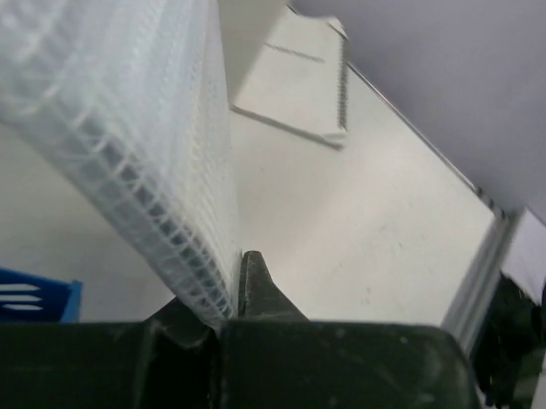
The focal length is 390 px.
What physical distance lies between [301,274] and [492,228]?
409mm

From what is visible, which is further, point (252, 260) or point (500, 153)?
point (500, 153)

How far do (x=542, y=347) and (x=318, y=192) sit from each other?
0.35 meters

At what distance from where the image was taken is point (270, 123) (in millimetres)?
563

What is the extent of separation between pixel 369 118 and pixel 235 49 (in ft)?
1.13

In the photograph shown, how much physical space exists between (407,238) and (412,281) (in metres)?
0.07

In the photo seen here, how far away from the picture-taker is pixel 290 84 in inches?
24.29

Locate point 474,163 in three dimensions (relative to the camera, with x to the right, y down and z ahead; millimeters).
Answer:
(377, -77, 745)

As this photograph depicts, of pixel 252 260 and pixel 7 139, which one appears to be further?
pixel 7 139

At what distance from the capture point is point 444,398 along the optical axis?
0.03 m

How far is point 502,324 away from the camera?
21.60 inches

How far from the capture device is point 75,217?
38.0 centimetres

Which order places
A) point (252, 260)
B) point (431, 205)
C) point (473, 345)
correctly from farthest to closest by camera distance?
point (431, 205) → point (473, 345) → point (252, 260)

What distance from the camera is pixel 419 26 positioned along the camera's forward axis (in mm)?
676

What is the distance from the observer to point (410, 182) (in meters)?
0.64

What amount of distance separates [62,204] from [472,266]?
0.58 m

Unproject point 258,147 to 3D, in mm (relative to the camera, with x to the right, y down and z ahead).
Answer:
(-20, -77, 532)

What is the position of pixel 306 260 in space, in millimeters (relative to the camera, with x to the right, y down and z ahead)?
(40, 69, 478)

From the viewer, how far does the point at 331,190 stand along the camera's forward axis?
554 mm

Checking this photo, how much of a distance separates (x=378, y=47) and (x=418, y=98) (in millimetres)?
120

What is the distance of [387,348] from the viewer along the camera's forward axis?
0.03 m

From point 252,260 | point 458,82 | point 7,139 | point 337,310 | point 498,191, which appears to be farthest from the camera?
point 498,191

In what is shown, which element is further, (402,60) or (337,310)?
(402,60)
